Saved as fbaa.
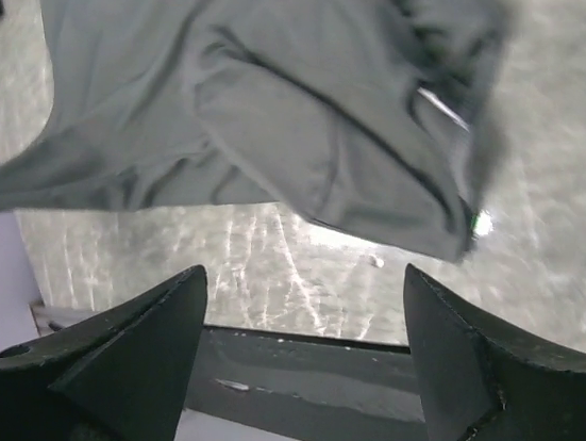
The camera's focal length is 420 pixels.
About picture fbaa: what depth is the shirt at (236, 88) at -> The depth of the shirt at (236, 88) is 36.6 cm.
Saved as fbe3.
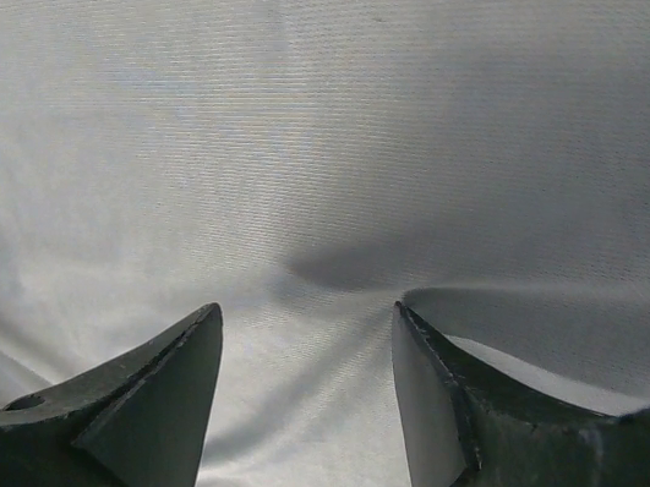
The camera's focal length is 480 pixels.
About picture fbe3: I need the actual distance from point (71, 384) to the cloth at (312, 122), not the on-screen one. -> Taking depth into account, point (71, 384) and the cloth at (312, 122) are 8.6 cm apart.
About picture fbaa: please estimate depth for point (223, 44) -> The camera sees point (223, 44) at a depth of 36.2 cm.
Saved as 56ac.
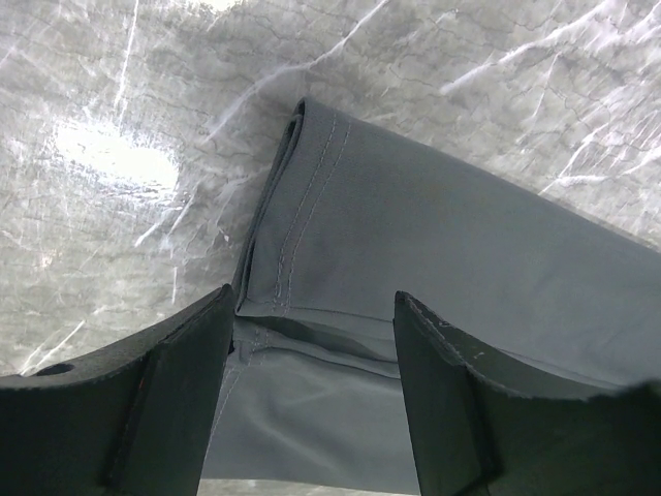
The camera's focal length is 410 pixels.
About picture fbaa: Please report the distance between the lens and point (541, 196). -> The camera is separated from point (541, 196) by 24.9 cm.
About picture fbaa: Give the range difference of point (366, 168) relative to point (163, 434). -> Depth-wise, point (366, 168) exceeds point (163, 434) by 20.7 cm.
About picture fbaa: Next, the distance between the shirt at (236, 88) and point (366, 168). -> The 3D distance between the shirt at (236, 88) and point (366, 168) comes to 13.8 cm.
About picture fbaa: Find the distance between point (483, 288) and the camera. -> In camera coordinates, point (483, 288) has a depth of 28.7 cm.
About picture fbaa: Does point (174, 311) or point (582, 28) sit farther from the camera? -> Comparing how far point (174, 311) and point (582, 28) are from the camera, the farther is point (582, 28).
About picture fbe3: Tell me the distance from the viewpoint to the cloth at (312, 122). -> The camera is separated from the cloth at (312, 122) by 13.2 cm.
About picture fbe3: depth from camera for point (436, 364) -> The depth of point (436, 364) is 9.4 cm.
